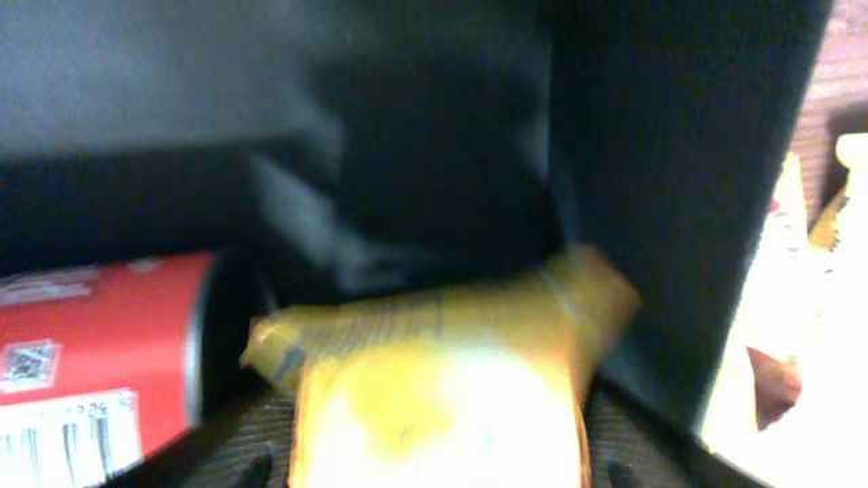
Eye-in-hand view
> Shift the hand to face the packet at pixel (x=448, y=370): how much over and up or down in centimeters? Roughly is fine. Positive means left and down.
[0, -2]
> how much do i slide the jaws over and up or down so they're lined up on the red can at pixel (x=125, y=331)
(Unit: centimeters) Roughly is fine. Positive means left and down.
[6, -2]
